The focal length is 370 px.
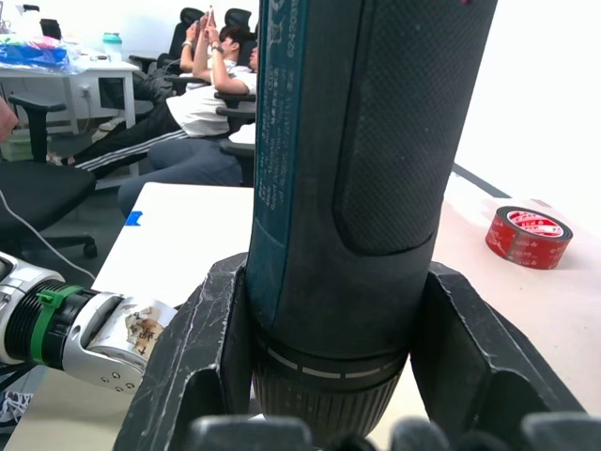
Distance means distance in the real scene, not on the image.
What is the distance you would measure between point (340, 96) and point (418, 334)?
0.174ft

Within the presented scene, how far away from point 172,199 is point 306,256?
56.2cm

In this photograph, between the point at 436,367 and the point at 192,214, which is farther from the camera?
the point at 192,214

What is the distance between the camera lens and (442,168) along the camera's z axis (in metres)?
0.061

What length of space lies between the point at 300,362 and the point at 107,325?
0.219 meters

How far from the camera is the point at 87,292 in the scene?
0.855ft

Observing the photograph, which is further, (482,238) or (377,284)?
(482,238)

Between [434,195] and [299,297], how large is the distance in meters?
0.029

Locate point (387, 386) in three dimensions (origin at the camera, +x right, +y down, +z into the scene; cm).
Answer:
(1.8, 3.5, 7.9)

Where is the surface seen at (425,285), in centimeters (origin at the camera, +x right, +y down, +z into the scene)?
(2.6, 1.3, 7.8)

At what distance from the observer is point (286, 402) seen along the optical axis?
0.078 metres

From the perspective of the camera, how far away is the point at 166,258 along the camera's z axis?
44.7 cm

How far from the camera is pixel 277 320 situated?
0.070 meters

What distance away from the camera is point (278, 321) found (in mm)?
70

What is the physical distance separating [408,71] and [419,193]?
0.019 metres

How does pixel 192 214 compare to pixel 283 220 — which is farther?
pixel 192 214

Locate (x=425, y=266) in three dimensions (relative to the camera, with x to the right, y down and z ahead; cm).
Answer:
(2.3, 0.8, 7.0)

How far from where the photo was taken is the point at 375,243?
0.199 ft

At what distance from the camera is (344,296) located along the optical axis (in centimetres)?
6.4

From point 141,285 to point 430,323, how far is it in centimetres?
38.6

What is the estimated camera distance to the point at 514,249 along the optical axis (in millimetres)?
528
